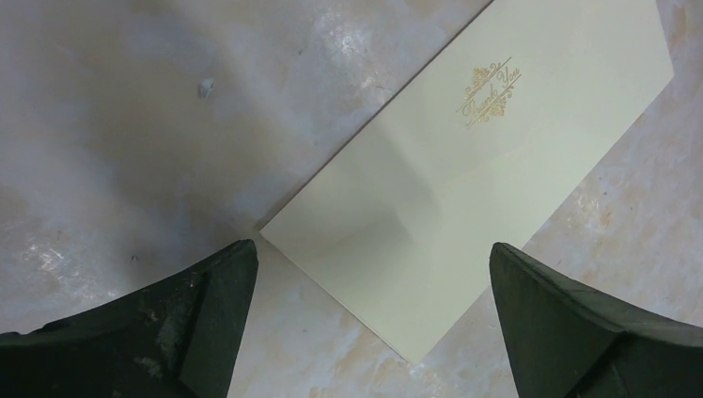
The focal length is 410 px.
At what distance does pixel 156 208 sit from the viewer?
138 mm

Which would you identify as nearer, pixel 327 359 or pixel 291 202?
pixel 291 202

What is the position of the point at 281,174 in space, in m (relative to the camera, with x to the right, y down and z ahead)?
(-0.026, -0.009, 0.152)

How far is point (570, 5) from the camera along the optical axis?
18.1cm

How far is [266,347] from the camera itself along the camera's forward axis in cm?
16.8

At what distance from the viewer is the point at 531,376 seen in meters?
0.108

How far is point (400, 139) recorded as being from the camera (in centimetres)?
16.6

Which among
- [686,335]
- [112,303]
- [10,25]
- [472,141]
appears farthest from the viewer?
[472,141]

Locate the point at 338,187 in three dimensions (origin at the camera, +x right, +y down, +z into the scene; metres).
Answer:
(-0.005, -0.004, 0.162)

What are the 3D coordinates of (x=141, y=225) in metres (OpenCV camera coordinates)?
(-0.070, 0.009, 0.138)

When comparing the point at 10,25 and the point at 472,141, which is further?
the point at 472,141

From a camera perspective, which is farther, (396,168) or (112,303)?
(396,168)

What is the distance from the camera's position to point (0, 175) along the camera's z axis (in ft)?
0.394

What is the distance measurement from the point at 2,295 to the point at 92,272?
0.024m

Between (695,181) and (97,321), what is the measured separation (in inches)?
13.36

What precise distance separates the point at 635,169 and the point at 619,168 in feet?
0.053

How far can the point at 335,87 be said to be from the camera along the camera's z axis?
150mm

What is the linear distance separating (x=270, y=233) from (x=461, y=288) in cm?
10.2

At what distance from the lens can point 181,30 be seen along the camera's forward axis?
0.127 m

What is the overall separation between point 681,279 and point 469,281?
0.688 feet

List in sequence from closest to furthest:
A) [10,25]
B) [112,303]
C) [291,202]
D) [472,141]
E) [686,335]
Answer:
[686,335]
[112,303]
[10,25]
[291,202]
[472,141]

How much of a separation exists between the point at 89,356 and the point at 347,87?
0.117 metres

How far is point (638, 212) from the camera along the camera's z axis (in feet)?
0.808
